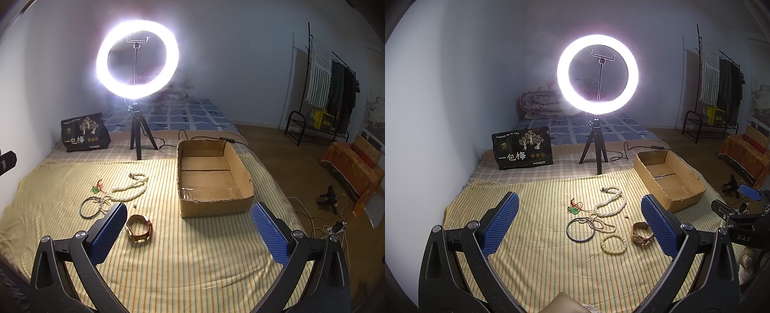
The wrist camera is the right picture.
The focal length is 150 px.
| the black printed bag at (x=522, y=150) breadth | 15.0 centimetres. |
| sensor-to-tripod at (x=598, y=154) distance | 51.5 centimetres. |
